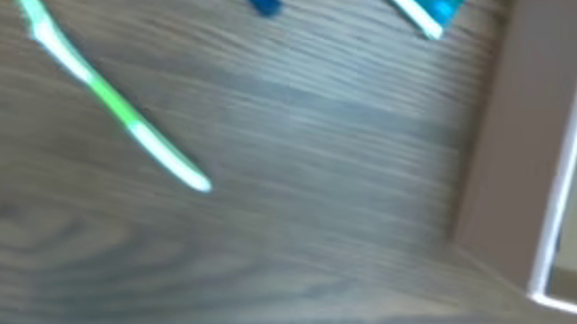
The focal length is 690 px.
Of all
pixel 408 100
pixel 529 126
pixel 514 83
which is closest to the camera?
pixel 529 126

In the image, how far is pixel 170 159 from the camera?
0.342 metres

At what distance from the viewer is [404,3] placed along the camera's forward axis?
34.6 cm

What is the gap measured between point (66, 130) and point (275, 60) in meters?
0.112

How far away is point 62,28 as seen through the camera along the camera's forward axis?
34.1cm

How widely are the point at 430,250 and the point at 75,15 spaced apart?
0.221 meters

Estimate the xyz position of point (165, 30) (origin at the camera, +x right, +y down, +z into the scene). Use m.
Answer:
(-0.063, -0.067, 0.346)

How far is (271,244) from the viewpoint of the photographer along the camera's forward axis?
0.363 m

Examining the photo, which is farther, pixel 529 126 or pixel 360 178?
pixel 360 178

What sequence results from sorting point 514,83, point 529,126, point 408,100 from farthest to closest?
1. point 408,100
2. point 514,83
3. point 529,126

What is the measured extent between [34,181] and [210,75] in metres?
0.102

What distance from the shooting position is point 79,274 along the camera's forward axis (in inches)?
13.97

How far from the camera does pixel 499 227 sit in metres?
0.315

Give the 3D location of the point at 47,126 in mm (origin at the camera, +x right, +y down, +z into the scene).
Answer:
(-121, -19, 346)

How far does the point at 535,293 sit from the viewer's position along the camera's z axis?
27.2 centimetres

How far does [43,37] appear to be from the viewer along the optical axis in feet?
1.082

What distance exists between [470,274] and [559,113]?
0.124 meters

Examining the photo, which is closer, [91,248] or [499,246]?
[499,246]

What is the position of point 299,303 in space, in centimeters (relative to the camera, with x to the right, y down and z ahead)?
(0.6, 7.2, 36.8)

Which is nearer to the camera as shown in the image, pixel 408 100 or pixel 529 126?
pixel 529 126

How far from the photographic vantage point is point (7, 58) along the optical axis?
34.0 centimetres

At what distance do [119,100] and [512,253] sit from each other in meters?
0.196

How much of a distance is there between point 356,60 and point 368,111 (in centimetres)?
2.7
